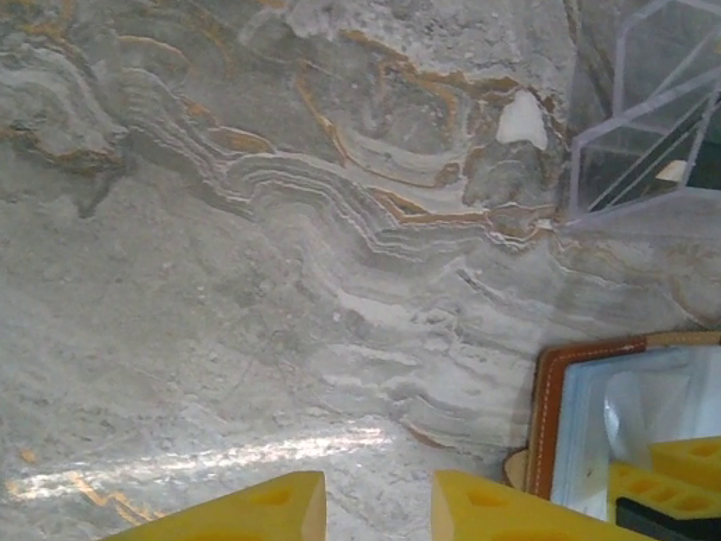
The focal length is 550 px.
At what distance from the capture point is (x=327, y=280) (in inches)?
6.42

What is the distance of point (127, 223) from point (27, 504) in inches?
3.03

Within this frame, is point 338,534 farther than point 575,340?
No

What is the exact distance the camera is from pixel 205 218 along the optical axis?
145 mm

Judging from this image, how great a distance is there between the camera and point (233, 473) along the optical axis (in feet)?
0.53

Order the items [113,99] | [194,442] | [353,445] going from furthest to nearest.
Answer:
[353,445] → [194,442] → [113,99]

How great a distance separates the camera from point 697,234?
0.762ft

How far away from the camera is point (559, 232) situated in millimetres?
199

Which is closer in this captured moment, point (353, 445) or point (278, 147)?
point (278, 147)

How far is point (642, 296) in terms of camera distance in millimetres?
224

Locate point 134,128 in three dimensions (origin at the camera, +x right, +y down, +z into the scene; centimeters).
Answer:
(-5.5, -3.4, 13.5)

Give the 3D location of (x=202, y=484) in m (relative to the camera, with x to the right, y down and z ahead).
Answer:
(-0.046, 0.063, 0.158)

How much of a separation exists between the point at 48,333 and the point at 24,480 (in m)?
0.04

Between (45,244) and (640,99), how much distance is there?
17.2 cm

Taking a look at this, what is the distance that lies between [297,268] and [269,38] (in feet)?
0.20

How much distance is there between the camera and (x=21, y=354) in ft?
0.43

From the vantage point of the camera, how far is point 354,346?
171mm
